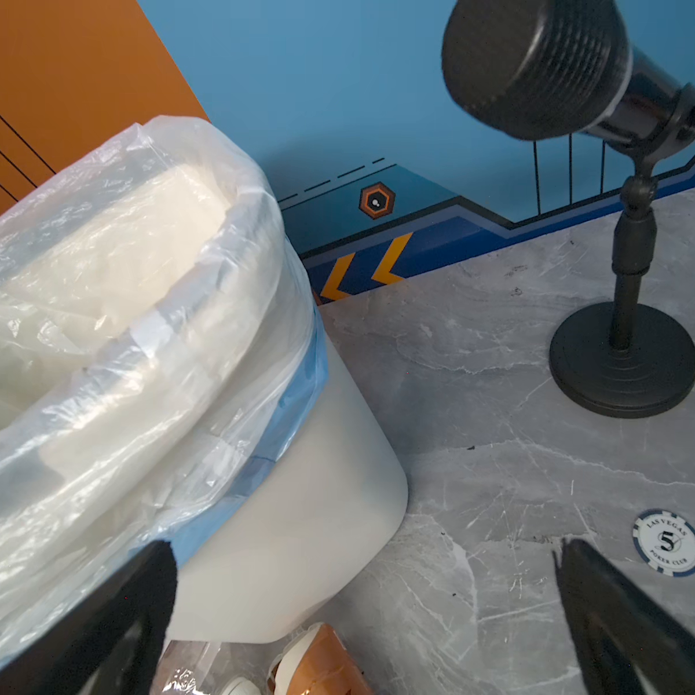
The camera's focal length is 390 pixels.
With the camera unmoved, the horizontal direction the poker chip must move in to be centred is left.
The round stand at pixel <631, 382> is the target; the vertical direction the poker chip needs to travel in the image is up.
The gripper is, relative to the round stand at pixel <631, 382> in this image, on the left.
